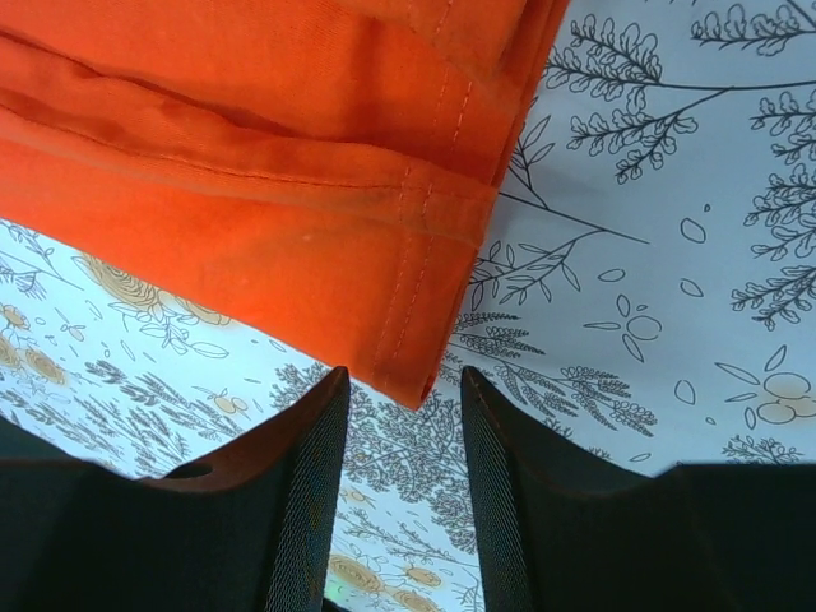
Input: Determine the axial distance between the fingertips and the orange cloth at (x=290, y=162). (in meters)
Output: The remaining forward travel before the fingers are even with the orange cloth at (x=290, y=162) is 0.019 meters.
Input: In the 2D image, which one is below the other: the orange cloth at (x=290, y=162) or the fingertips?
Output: In the 2D image, the fingertips are below the orange cloth at (x=290, y=162).
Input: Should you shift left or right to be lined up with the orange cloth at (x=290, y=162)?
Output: With the gripper as reference, the orange cloth at (x=290, y=162) sits to the left.
